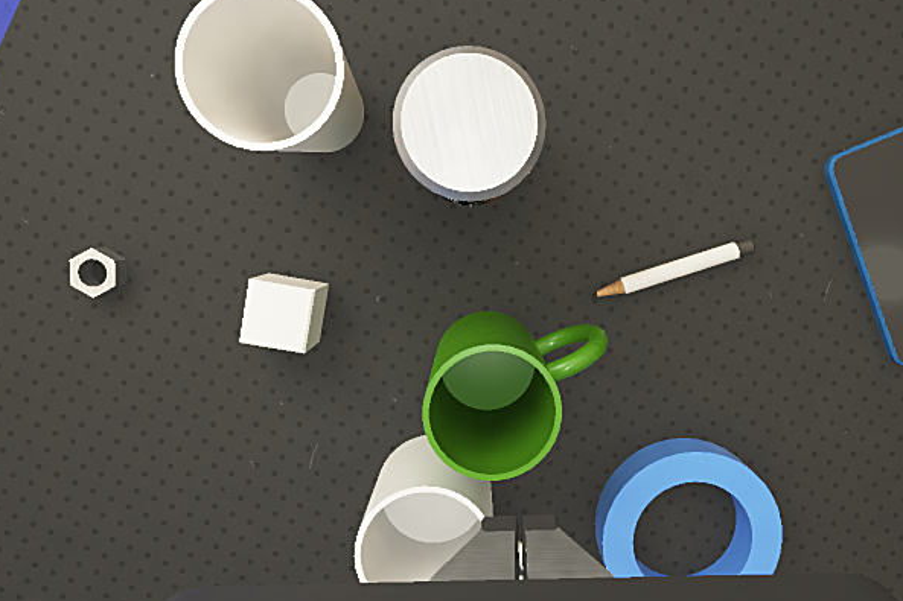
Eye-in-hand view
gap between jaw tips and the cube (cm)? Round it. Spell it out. Twenty-five centimetres.
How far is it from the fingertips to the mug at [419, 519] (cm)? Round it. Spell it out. Twenty-eight centimetres.
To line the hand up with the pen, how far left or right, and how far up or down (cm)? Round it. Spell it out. Ten centimetres to the right, three centimetres up.
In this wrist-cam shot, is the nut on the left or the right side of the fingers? Left.
